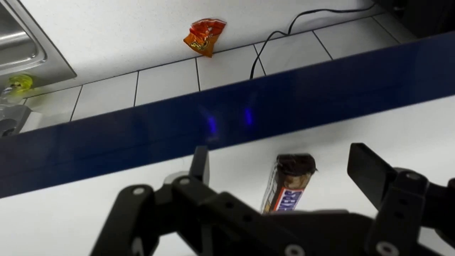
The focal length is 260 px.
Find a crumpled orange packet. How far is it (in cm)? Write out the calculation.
Pixel: (205, 37)
Edge pixels: (195, 52), (210, 18)
Size in pixels = sqrt((210 - 195)^2 + (52 - 18)^2) = 37 px
Real size: about 11.2 cm
Depth = focal length * real size / size in pixels = 260 * 11.2 / 37 = 78.7 cm
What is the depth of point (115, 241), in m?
0.079
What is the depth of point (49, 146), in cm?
23.7
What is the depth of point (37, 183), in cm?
21.1
